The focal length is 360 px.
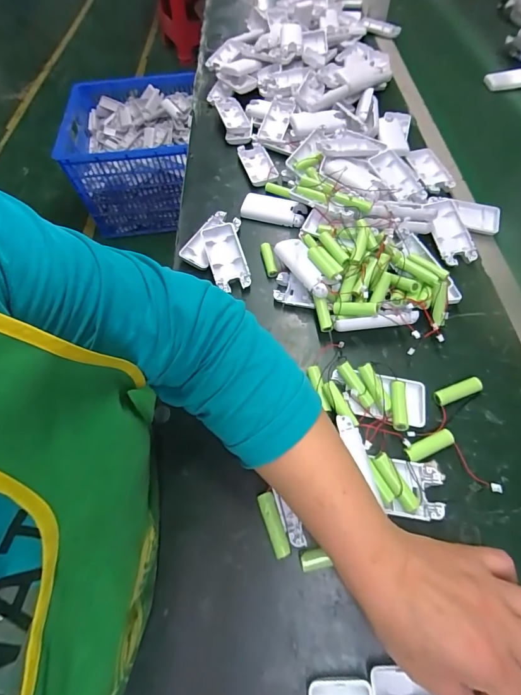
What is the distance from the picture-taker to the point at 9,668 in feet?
0.707

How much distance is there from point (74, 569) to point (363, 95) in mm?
714

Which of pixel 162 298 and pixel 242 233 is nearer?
pixel 162 298

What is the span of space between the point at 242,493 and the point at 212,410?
0.372 feet

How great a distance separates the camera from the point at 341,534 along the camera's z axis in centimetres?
29.3

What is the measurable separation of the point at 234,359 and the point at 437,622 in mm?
214

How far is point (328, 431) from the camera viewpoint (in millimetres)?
315

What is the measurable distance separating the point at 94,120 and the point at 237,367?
1.587m

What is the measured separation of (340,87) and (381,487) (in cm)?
60.8

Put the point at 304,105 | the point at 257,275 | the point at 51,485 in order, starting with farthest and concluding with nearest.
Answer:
the point at 304,105 > the point at 257,275 > the point at 51,485

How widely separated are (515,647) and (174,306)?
0.312 m

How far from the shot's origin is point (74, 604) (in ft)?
0.761

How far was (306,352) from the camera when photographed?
0.430 metres

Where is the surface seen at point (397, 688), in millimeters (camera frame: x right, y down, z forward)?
(102, 241, 322)

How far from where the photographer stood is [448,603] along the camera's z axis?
0.897ft

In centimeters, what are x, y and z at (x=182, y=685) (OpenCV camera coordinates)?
(-5.7, 24.3, 33.4)

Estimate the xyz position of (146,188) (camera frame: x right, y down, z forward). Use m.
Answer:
(-0.419, -0.605, 1.264)

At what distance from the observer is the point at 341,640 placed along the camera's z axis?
337 millimetres

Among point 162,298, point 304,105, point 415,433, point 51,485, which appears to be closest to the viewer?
point 51,485

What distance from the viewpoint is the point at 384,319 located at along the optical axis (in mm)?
397

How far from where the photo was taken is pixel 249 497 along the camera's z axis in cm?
38.0

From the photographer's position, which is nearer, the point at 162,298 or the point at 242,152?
the point at 162,298

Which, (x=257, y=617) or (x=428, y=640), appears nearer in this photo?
(x=428, y=640)
